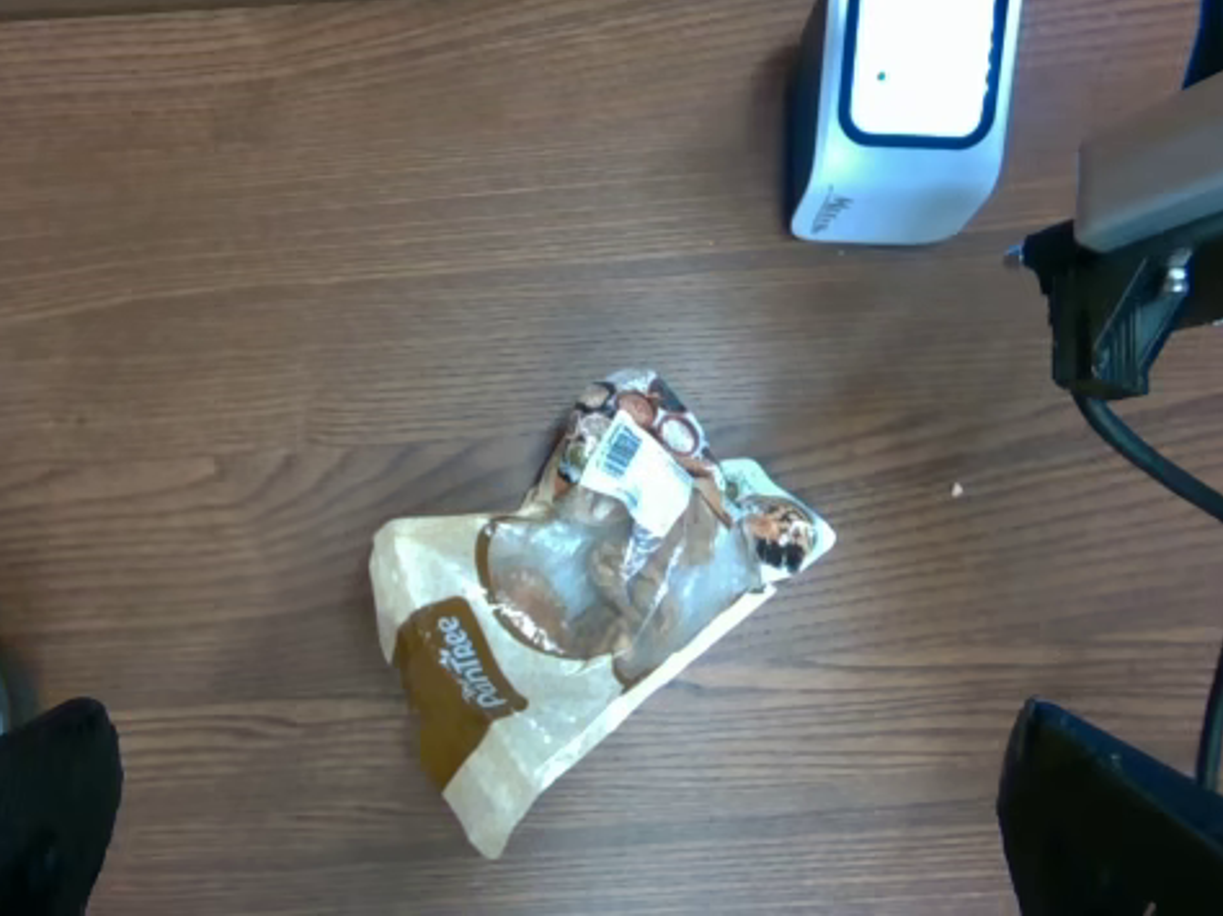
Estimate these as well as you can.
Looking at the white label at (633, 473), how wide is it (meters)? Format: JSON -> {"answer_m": 0.03}
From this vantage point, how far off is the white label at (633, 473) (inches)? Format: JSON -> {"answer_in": 15}
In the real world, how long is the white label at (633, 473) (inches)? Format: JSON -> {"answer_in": 2}
